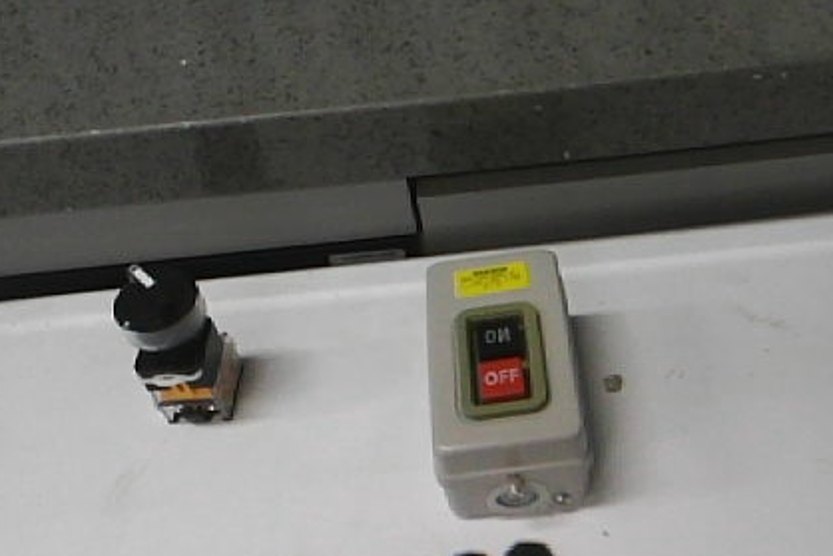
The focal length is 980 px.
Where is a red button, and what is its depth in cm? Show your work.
Position in the image: (501, 377)
Edges: (476, 383), (524, 376)
Apparent size = √((524 − 476)² + (383 − 376)²) = 49 px
Physical size ≈ 1.8 cm
Depth = focal length × physical size ÷ apparent size = 980 × 1.8 ÷ 49 = 36.0 cm
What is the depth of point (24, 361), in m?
0.475
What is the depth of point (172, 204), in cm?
47.1
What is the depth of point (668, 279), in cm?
46.9
